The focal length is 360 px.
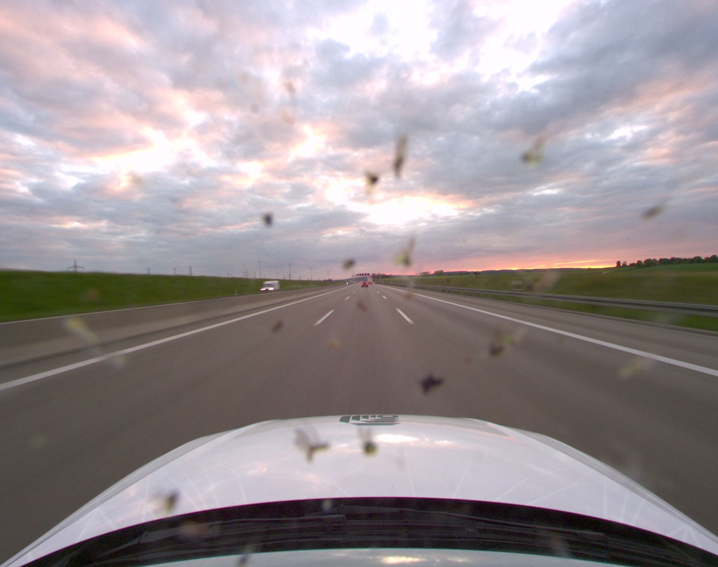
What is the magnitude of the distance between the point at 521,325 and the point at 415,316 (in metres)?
4.49

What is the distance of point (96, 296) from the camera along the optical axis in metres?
39.1

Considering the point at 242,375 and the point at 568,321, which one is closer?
the point at 242,375

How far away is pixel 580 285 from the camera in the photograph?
2015 centimetres

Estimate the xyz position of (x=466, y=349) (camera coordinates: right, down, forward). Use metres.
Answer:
(2.32, 1.40, 7.71)

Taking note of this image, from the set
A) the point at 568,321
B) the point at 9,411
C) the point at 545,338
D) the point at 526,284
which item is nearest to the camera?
the point at 9,411

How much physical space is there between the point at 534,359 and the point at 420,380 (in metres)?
2.62

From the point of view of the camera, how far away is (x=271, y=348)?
8404mm

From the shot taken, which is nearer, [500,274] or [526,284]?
[526,284]

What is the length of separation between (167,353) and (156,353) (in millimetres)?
263

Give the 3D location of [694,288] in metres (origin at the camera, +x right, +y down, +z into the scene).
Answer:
(12.40, 0.17, 13.13)

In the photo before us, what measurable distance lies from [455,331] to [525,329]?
2.12 meters

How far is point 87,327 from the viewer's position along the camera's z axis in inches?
352

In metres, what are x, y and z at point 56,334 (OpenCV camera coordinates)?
(-6.63, 1.10, 8.04)

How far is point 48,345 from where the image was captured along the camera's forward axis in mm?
7737

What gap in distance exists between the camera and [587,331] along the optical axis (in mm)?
10099

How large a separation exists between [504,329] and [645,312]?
5.63 metres

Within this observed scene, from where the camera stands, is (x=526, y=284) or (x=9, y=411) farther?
(x=526, y=284)

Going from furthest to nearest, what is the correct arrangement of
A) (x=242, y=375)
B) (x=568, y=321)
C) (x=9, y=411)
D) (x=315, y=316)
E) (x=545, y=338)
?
(x=315, y=316) > (x=568, y=321) > (x=545, y=338) > (x=242, y=375) > (x=9, y=411)

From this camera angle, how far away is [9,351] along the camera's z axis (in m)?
6.91

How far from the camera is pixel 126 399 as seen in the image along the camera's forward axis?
4796 mm

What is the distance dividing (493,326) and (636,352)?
453cm

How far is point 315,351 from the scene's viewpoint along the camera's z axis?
26.0 feet
